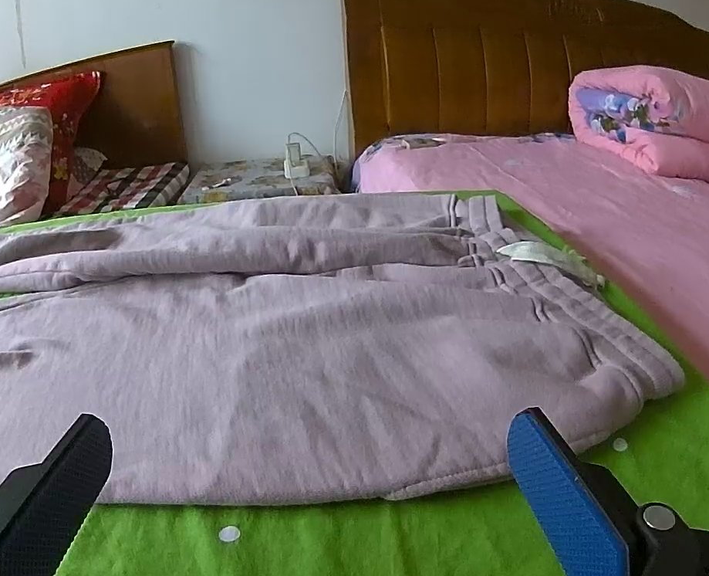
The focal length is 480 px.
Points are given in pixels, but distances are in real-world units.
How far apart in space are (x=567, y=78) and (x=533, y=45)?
173 mm

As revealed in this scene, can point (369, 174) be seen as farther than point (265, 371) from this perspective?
Yes

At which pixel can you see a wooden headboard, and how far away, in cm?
(525, 45), 142.4 cm

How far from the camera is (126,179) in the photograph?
1.455 m

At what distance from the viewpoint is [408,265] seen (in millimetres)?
409

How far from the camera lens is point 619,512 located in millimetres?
66

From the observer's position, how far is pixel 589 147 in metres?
1.341

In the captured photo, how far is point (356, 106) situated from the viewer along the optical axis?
59.40 inches

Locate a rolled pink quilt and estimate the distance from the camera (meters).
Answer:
(672, 130), 1.029 meters

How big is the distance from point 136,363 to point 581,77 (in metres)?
1.600

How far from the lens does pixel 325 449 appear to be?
226 mm

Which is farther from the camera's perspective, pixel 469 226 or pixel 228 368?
pixel 469 226

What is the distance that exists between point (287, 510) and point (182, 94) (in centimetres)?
167.9

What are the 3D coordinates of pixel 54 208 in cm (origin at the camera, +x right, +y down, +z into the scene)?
(-89.9, -24.2, 120.6)

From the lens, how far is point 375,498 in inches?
7.86

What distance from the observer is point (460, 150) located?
1.254 meters

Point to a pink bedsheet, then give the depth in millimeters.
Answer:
[695, 269], 594 millimeters

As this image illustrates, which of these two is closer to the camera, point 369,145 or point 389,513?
point 389,513

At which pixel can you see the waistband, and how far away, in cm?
[564, 299], 33.2 cm

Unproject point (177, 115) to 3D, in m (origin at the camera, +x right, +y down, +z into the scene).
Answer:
(-0.633, -0.630, 1.555)

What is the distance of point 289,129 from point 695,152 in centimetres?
136.0
